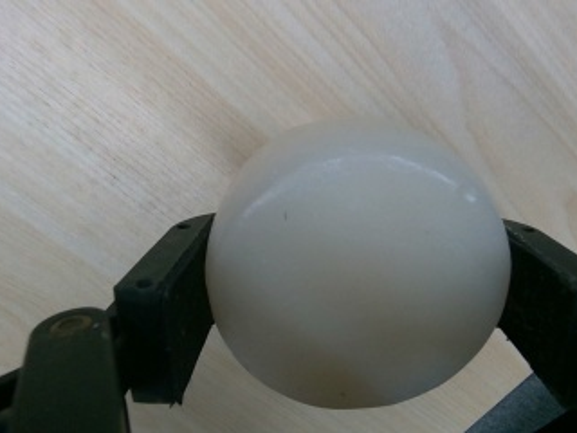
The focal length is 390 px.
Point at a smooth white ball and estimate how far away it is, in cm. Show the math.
Pixel: (359, 249)
Opposite edges: (206, 264), (509, 264)
Apparent span = 509 − 206 = 303 px
Actual span ≈ 6.3 cm
Depth = focal length × actual span ÷ apparent span = 390 × 6.3 ÷ 303 = 8.1 cm
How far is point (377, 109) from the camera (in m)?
0.143
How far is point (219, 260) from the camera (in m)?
0.080
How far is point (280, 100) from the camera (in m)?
0.139
